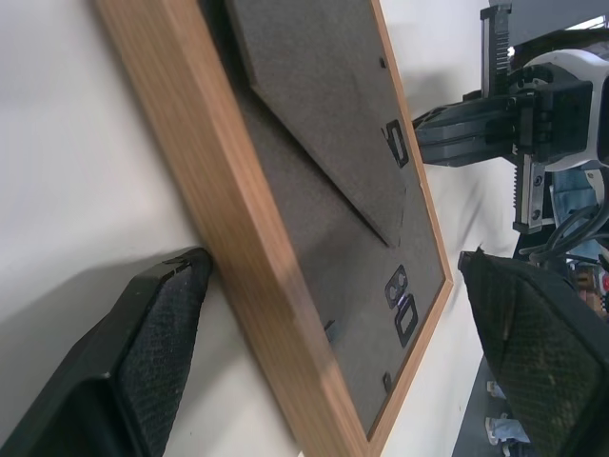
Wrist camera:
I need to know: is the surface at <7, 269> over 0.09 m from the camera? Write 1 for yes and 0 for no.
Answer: 0
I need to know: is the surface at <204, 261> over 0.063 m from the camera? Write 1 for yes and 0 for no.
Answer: 1
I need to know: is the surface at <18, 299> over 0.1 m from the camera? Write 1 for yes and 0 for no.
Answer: 0
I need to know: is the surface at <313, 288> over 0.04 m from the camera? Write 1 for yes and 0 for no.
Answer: 1
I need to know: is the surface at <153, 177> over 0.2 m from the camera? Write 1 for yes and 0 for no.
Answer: 0
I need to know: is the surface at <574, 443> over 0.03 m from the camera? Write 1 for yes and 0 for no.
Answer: 1
